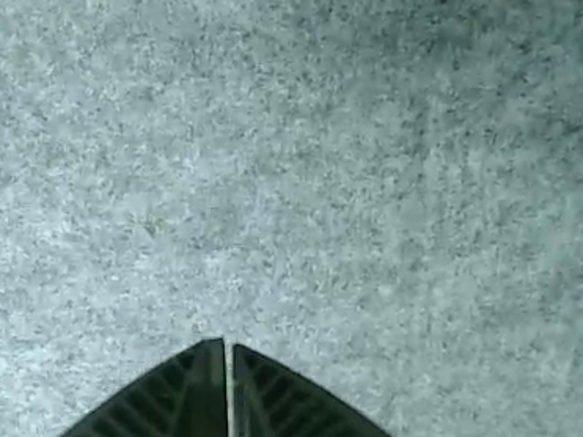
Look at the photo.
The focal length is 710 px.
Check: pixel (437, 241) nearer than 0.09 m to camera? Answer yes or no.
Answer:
no
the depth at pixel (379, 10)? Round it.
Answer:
0.20 m
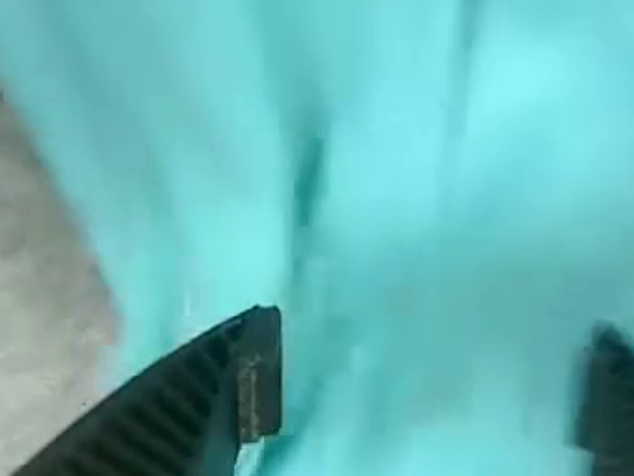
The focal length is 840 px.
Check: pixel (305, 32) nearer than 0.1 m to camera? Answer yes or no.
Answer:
no
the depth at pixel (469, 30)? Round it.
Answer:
0.13 m
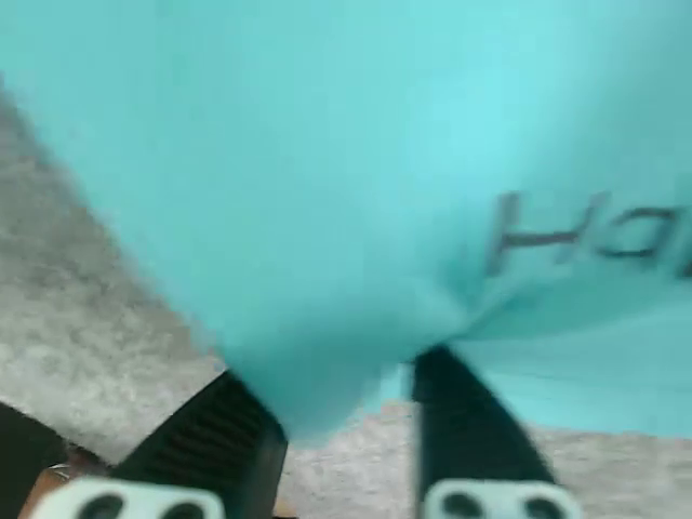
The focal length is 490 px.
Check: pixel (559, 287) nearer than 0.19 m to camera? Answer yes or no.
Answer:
yes
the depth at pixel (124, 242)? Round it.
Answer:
0.11 m
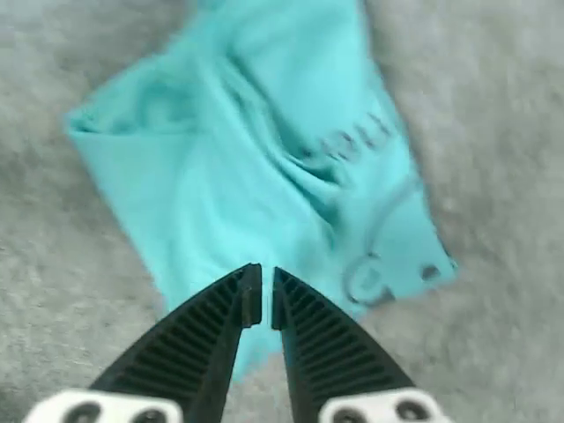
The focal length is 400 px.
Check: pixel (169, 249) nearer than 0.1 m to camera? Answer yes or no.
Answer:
no
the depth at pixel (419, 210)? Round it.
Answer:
0.21 m
